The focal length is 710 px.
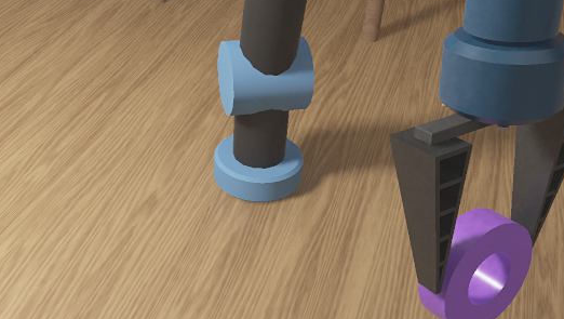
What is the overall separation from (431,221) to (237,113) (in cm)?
45.0

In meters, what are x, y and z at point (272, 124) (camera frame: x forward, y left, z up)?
(0.787, 0.010, 0.038)

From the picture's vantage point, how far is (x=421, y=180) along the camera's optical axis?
330 millimetres

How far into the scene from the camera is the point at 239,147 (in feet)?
2.670

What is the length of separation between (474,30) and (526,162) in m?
0.097

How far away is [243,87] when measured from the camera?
29.07 inches

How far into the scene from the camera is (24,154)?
0.864 meters

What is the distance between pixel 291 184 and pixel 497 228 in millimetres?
465

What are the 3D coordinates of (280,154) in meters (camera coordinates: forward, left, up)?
(0.821, 0.002, 0.006)

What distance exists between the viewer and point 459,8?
1327 millimetres

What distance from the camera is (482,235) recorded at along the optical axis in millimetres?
365

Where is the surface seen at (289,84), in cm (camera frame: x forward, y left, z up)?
(75.2, -0.7, 7.8)

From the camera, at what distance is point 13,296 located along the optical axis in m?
0.674

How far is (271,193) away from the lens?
0.814m

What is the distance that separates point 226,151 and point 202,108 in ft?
0.525

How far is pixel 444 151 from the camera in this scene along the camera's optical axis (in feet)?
1.042
